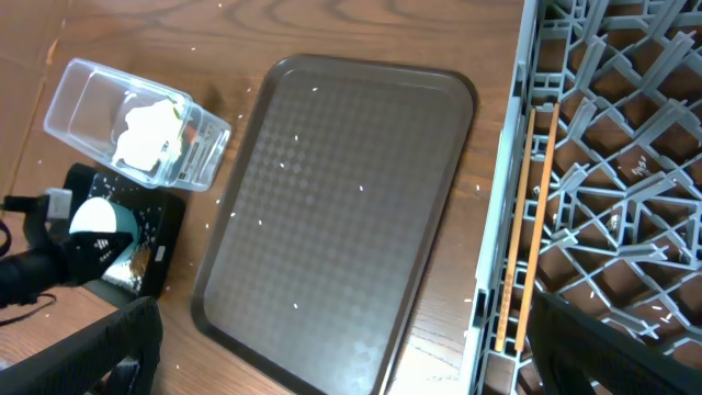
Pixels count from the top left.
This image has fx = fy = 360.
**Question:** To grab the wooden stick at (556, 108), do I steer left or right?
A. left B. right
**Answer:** B.

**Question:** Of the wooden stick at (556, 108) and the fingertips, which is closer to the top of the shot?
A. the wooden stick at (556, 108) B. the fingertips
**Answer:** A.

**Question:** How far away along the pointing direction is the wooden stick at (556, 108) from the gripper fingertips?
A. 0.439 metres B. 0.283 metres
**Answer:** B.

